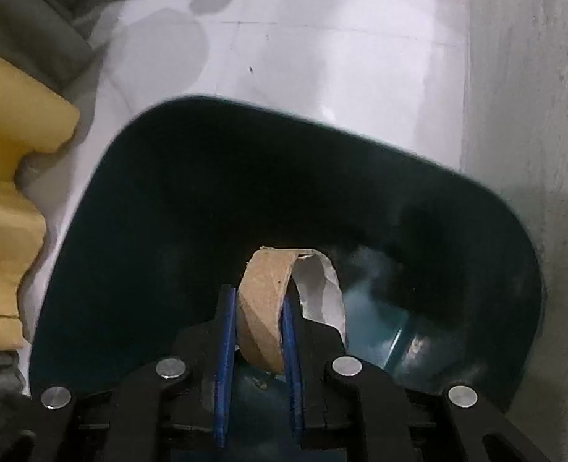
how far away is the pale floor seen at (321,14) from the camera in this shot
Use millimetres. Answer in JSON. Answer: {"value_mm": 469}
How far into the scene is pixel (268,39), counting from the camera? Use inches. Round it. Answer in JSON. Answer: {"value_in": 19}
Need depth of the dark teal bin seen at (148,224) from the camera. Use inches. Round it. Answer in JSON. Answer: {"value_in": 9}
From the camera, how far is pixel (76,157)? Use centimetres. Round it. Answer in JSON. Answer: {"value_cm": 53}
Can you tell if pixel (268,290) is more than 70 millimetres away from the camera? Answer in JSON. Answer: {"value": true}
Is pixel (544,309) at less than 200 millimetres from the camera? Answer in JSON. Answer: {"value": true}
